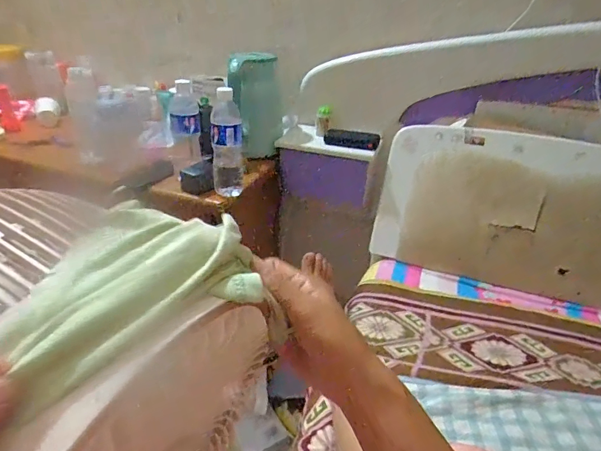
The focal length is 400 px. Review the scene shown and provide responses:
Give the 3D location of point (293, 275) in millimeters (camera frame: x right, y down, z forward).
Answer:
(-6, 42, 337)

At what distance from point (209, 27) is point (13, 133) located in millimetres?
588

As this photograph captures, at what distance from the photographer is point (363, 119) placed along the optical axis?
3.279 ft

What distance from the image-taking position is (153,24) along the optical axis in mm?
1127

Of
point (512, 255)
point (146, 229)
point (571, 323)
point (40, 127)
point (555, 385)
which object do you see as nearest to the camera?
point (146, 229)

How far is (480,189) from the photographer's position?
903 millimetres

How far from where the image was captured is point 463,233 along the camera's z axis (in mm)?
985

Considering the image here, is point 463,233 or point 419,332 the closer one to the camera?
point 419,332

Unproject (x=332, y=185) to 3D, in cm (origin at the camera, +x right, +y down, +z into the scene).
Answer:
(8.2, -10.0, 102.1)

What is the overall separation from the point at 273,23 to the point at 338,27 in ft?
0.560

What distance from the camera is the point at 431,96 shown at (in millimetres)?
893

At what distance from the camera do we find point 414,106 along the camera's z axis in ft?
3.053

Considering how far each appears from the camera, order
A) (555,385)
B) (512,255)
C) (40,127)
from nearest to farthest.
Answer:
(555,385) → (512,255) → (40,127)

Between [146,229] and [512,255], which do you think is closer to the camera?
[146,229]

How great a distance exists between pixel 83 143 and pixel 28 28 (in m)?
0.617

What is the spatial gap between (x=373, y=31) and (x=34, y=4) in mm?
1015

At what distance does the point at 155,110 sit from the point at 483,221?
944 millimetres

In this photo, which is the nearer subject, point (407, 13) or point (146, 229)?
point (146, 229)

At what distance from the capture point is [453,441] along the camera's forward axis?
62.2 cm

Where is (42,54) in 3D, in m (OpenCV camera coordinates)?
(-0.723, -0.479, 1.129)

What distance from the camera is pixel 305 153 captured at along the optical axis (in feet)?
3.371

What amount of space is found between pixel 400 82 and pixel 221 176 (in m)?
0.449

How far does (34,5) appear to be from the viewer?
3.985 feet
